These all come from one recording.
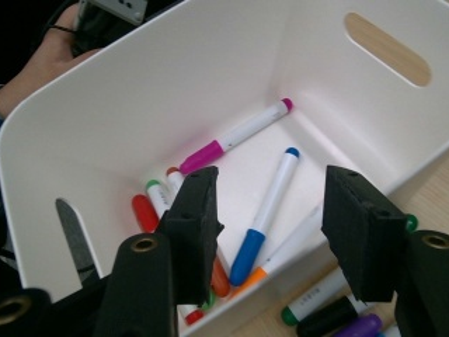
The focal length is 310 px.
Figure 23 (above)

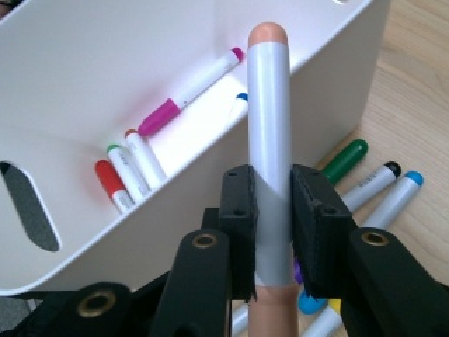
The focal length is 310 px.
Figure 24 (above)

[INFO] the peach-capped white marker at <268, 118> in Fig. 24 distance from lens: 9.2 cm
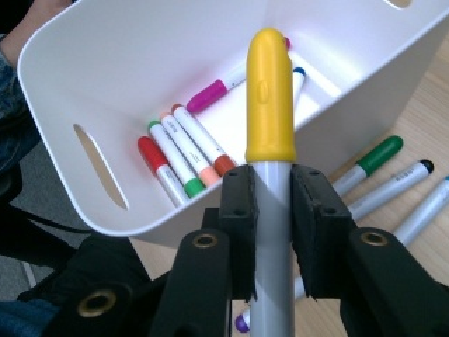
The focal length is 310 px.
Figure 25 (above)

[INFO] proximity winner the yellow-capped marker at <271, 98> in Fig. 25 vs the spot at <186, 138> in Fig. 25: The yellow-capped marker at <271, 98> in Fig. 25
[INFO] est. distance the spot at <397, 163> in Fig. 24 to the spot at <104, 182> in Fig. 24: 26.3 cm
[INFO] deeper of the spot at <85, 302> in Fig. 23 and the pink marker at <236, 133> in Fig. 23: The pink marker at <236, 133> in Fig. 23
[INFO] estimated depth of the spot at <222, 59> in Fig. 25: 32.8 cm
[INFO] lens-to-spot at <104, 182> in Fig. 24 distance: 30.0 cm
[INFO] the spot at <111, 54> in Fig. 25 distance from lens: 25.8 cm
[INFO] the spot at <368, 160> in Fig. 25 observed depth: 25.9 cm
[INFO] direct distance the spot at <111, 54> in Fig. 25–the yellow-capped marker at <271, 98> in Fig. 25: 20.1 cm
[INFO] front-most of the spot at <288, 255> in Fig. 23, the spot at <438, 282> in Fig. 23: The spot at <438, 282> in Fig. 23
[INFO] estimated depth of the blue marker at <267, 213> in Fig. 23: 27.4 cm
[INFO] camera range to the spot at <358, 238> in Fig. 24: 6.6 cm
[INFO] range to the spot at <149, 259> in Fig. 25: 29.2 cm
